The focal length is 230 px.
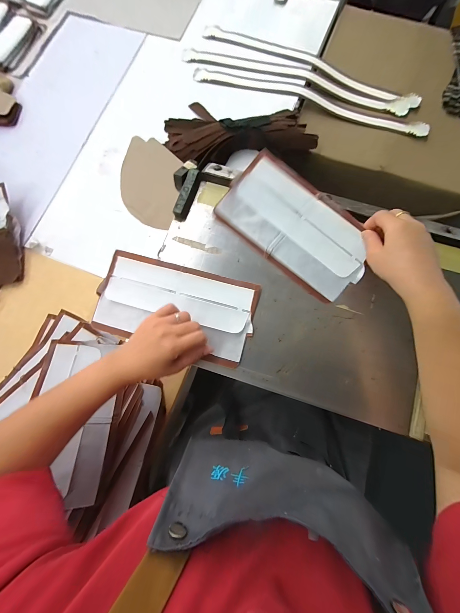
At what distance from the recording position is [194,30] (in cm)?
60.6

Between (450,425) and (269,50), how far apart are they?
88.6 centimetres

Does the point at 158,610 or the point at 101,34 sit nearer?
the point at 158,610

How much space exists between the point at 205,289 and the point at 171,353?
0.113 m

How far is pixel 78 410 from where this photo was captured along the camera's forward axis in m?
0.267

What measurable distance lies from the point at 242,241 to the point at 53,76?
72.9 cm

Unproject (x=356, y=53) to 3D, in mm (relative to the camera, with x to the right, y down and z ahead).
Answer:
(323, -647, 586)

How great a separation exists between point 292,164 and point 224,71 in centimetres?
29.9

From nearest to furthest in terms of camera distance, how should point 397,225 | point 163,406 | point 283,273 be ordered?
point 397,225
point 283,273
point 163,406

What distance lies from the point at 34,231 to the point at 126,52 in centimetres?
52.2

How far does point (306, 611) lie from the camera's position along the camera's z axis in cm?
14.9

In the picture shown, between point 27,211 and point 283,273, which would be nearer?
point 283,273

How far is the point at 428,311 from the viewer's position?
23.6cm

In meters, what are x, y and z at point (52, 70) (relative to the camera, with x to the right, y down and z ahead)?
(-0.460, -0.614, 0.596)

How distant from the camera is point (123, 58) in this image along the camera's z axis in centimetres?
59.3

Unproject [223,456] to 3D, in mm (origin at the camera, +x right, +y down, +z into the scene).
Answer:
(-7, 167, 255)

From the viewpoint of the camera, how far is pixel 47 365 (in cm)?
37.4

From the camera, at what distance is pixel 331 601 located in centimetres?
15.2

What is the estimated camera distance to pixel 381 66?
0.574 metres

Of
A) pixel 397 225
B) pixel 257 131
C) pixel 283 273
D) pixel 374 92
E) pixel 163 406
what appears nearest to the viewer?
pixel 397 225

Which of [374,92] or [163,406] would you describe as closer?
[163,406]

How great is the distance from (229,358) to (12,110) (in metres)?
0.831

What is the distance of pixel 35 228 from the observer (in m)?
0.535
